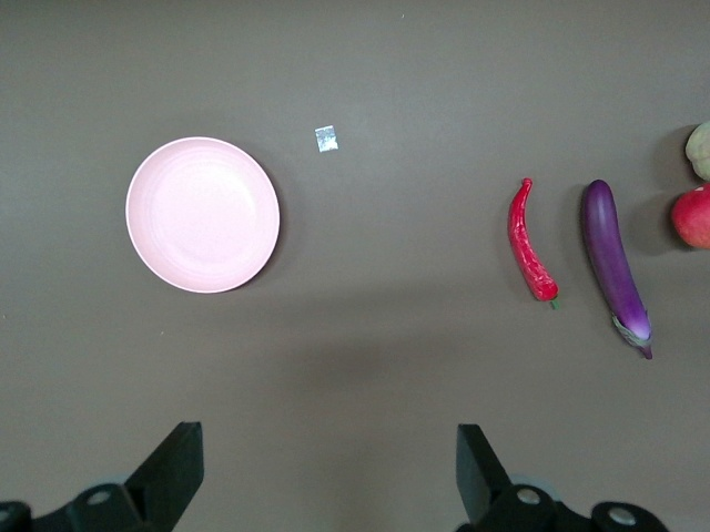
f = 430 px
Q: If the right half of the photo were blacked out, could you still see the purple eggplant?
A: No.
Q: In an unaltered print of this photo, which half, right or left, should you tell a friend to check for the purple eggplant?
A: Right.
